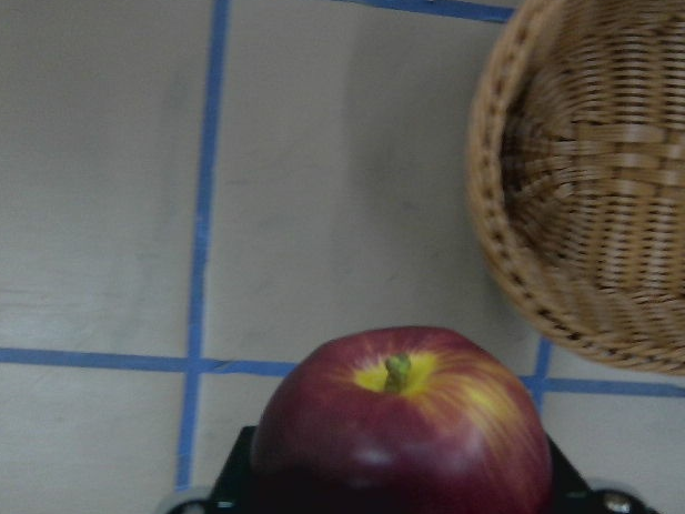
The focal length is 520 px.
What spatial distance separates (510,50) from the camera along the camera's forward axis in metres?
0.26

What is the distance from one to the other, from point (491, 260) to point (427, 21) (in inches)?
6.15

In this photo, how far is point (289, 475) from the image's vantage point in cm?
12.5

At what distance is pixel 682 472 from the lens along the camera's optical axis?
0.38 metres

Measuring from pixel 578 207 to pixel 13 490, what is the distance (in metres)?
0.41

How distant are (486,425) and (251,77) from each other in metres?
0.26

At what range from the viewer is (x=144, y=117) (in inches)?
12.29

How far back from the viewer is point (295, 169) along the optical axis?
323 mm

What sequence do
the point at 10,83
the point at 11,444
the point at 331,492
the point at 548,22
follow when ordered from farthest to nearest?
the point at 11,444 → the point at 10,83 → the point at 548,22 → the point at 331,492

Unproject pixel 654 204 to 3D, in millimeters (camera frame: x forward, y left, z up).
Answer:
(333, -203, 34)

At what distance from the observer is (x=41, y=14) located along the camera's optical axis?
0.30 metres

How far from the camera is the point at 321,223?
0.33m

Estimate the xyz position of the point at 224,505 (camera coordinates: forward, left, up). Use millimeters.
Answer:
(112, 26, -54)

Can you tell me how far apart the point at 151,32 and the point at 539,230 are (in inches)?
10.46

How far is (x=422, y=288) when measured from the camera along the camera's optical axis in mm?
341

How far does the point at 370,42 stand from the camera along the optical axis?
1.038 ft

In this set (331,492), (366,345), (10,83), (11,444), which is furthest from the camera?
(11,444)

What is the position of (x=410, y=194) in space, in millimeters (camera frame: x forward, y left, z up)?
(331, -44, 40)

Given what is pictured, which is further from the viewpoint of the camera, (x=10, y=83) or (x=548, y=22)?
(x=10, y=83)

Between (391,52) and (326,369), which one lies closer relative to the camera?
(326,369)

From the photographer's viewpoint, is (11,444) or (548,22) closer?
(548,22)

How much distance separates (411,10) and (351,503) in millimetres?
290

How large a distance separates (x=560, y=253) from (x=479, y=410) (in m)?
0.23
